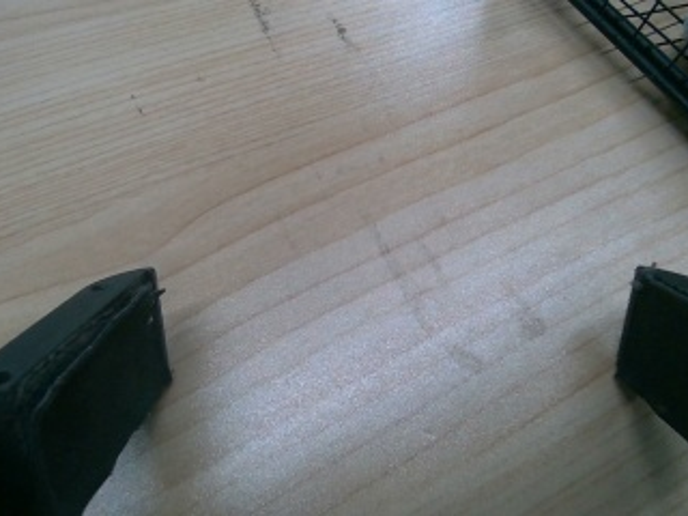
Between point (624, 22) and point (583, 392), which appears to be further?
point (624, 22)

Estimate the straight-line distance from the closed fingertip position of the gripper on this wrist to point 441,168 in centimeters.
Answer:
3.4

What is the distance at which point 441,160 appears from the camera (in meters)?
0.120

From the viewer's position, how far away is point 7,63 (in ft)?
0.444

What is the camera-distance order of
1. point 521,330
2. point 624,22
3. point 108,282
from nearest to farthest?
point 108,282 < point 521,330 < point 624,22

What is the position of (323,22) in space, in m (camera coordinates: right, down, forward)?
(-0.006, -0.072, 0.143)

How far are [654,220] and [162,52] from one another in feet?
0.462

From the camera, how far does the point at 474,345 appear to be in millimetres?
98

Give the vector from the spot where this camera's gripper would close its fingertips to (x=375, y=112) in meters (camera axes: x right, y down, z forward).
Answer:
(-0.001, -0.047, 0.013)

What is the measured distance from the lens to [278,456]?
88 millimetres

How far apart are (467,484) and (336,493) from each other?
0.96 inches

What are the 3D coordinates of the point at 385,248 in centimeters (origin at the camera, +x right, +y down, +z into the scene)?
(1.0, -0.2, 10.8)

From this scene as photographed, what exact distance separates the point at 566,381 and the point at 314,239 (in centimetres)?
6.2

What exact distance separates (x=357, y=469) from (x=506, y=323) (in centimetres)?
4.3

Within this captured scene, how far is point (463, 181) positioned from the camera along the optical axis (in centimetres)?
11.7

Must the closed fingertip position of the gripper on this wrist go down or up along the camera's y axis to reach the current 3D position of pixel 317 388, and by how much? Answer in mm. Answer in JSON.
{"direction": "down", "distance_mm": 19}

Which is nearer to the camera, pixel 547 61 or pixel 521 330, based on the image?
pixel 521 330

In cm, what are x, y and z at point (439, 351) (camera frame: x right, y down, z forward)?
(2.0, 2.0, 9.8)

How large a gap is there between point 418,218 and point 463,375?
38mm

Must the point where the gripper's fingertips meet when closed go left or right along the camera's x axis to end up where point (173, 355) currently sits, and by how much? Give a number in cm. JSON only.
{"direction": "left", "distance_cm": 4.5}

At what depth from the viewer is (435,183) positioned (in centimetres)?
11.6

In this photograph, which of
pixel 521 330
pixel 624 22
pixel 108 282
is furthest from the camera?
pixel 624 22

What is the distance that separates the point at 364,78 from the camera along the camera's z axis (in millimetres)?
133

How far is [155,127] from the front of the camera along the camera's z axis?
0.409ft

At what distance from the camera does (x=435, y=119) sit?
0.413 ft

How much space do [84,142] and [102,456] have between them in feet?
0.287

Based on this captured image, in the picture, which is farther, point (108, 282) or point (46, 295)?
point (46, 295)
